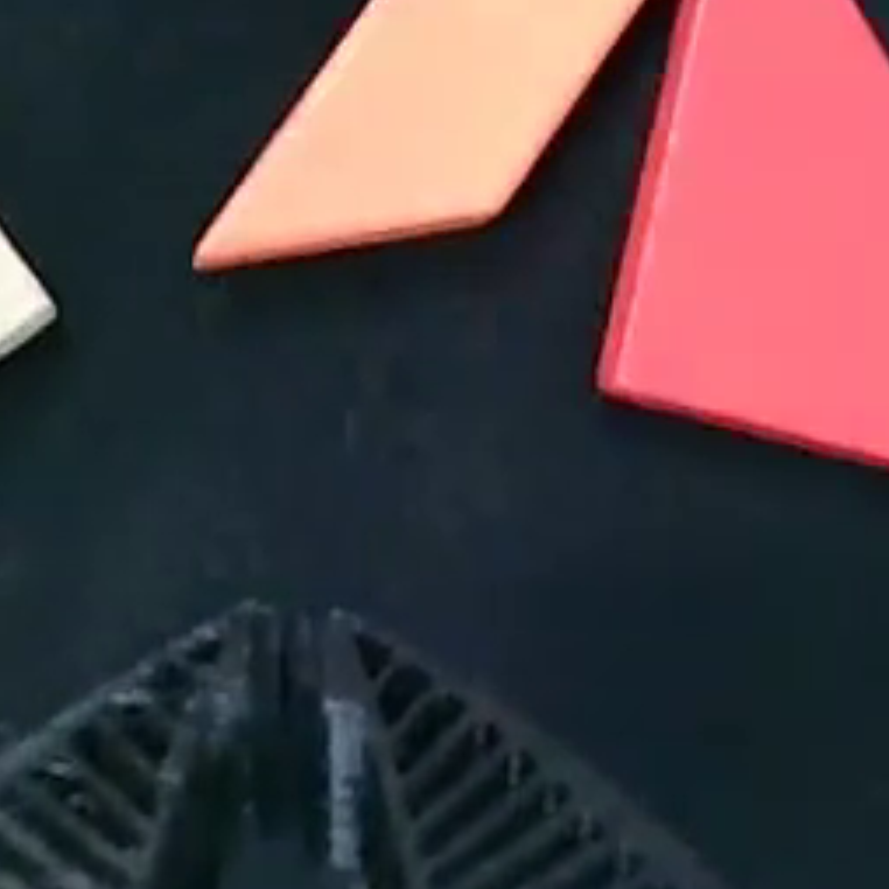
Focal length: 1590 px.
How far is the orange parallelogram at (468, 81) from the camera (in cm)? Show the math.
True size ≈ 2.5 cm
Edge pixels: (365, 8), (551, 140)
Size in pixels = √((551 - 365)² + (140 - 8)²) = 228 px
Distance = focal length × true size / size in pixels = 1590 × 2.5 / 228 = 17.4 cm
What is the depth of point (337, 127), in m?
0.17
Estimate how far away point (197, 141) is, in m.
0.18
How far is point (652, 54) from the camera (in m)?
0.18
